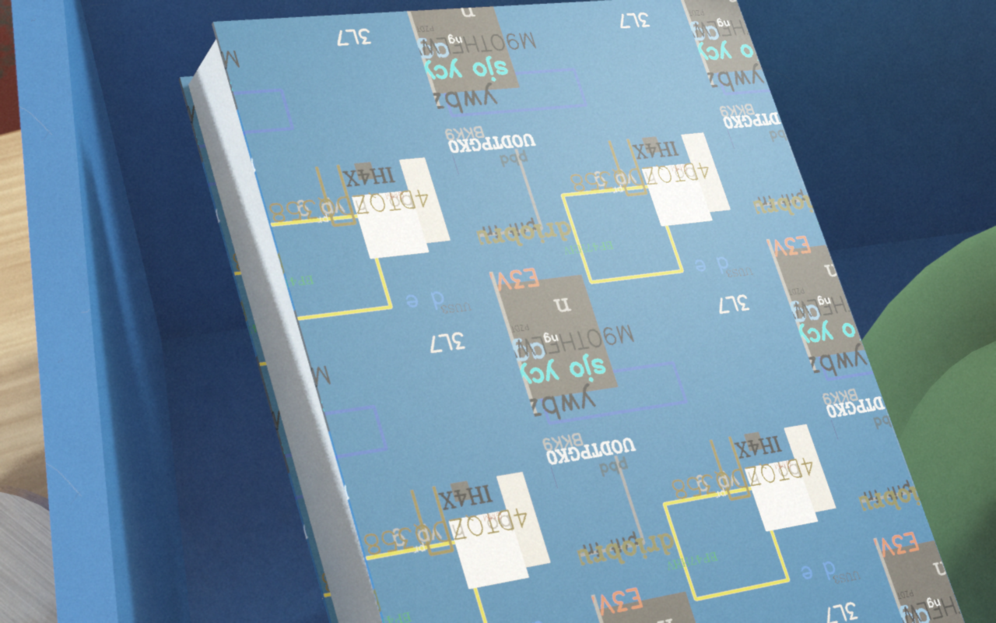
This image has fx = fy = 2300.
The estimated depth of the spot at pixel <962, 463> from the camera is 22.8 inches.
Of the spot at pixel <339, 257> and the spot at pixel <917, 146>, the camera is closer to the spot at pixel <339, 257>.
The camera's distance to the spot at pixel <204, 157> comes out to 19.9 inches.
